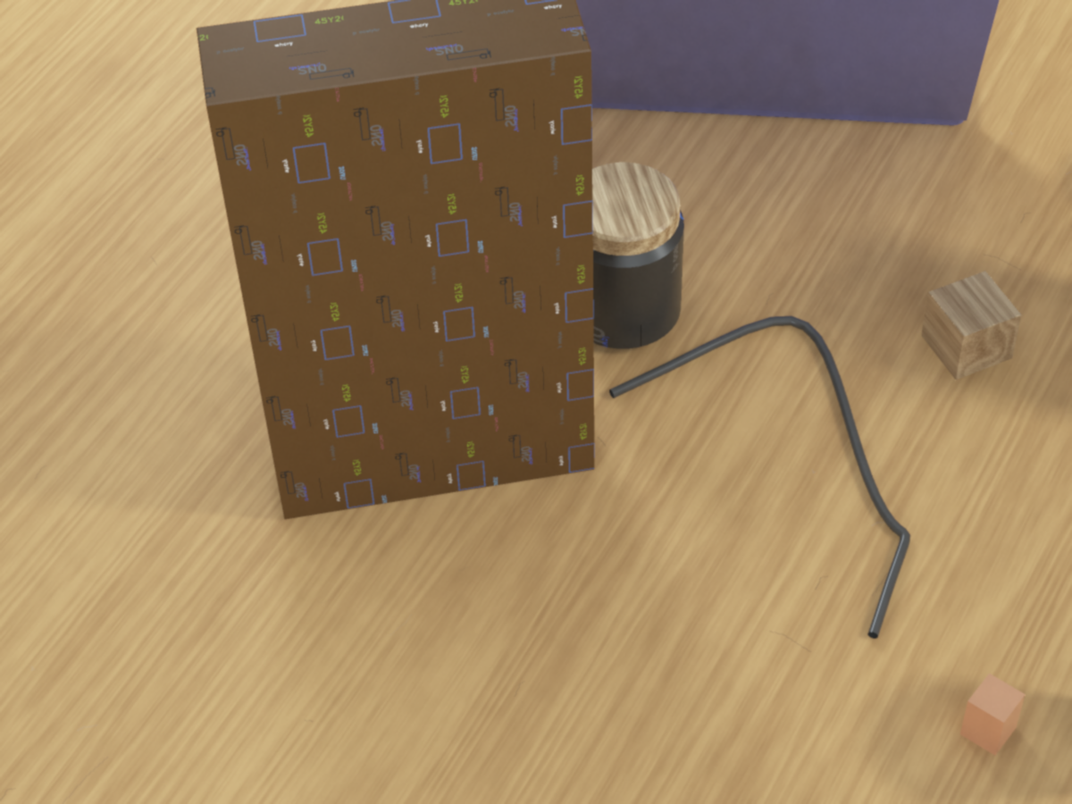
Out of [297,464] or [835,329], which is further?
[835,329]

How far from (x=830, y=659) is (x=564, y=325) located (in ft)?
0.744

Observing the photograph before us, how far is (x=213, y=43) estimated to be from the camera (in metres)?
1.010

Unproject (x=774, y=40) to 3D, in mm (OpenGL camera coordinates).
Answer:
(147, 222, -1333)

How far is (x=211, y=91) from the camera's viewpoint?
98.8 cm

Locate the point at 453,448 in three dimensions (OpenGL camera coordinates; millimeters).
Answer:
(-46, -25, -1201)

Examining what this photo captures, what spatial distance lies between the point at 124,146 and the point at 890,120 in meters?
0.500

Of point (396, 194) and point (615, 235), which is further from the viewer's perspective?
point (615, 235)

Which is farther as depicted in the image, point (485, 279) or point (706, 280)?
point (706, 280)

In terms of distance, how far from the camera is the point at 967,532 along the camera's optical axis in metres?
1.204

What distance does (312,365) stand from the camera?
112.8 centimetres

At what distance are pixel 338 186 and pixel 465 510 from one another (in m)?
0.255

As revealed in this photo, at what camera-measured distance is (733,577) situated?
1.189 metres

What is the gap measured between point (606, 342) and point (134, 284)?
0.297 metres

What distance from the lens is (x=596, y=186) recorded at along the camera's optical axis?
125.1 cm

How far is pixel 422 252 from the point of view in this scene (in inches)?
42.52

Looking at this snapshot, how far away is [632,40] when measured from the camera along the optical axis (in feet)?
4.422

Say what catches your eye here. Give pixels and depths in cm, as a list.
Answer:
- cube (970, 324): 125.1 cm
- box (412, 241): 107.3 cm
